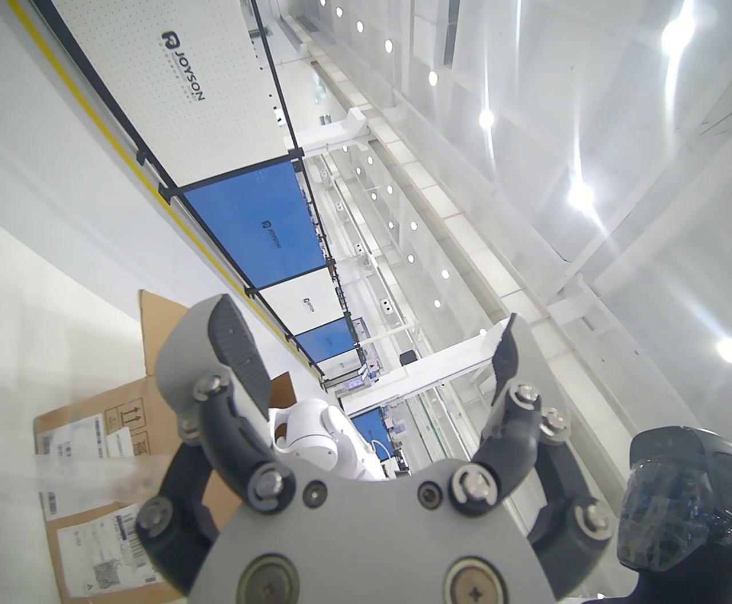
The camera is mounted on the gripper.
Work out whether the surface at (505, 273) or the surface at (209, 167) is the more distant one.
The surface at (505, 273) is the more distant one.
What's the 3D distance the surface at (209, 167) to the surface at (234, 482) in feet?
About 8.7 feet, straight-line.
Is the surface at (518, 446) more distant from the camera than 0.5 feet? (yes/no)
no
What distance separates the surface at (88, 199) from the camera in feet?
Around 4.2 feet.
